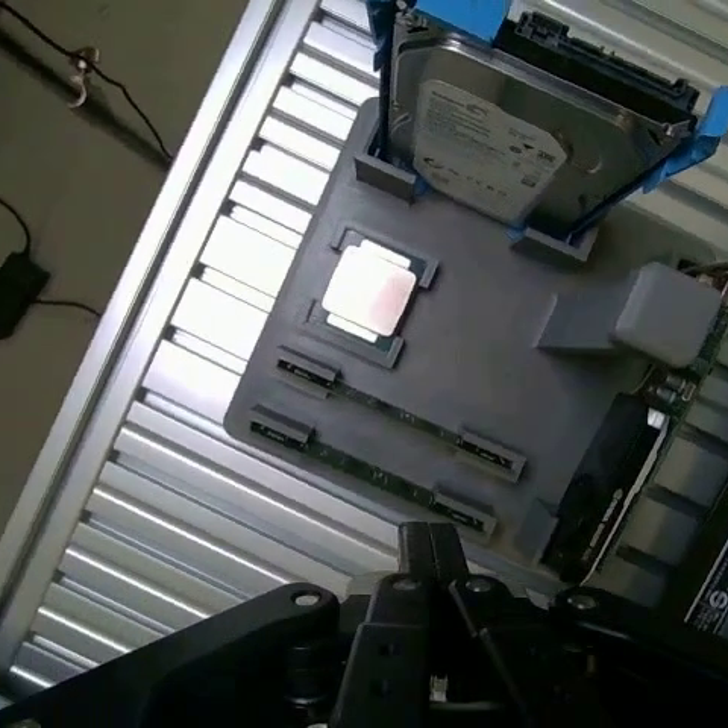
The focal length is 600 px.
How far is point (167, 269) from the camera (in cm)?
34.3
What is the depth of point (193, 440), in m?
0.346
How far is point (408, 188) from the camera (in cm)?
30.4
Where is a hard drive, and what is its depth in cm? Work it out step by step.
Position in the image: (534, 128)
Edge pixels: (391, 58), (644, 175)
Size in the image = √((644 − 391)² + (175 − 58)²) = 279 px
Physical size ≈ 9.9 cm
Depth = focal length × physical size / size in the image = 600 × 9.9 / 279 = 21.3 cm
